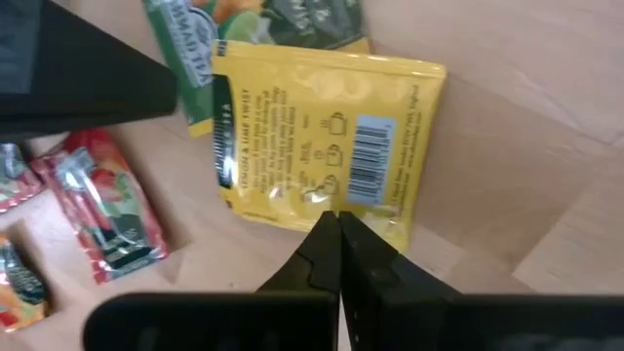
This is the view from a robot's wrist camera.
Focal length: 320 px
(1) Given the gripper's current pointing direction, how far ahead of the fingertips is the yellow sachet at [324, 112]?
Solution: about 0.6 cm
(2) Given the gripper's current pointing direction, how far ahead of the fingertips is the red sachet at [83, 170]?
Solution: about 5.0 cm
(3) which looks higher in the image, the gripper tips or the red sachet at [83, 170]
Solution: the red sachet at [83, 170]
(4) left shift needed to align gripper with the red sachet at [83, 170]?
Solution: yes
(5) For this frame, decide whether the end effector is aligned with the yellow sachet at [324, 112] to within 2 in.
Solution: yes
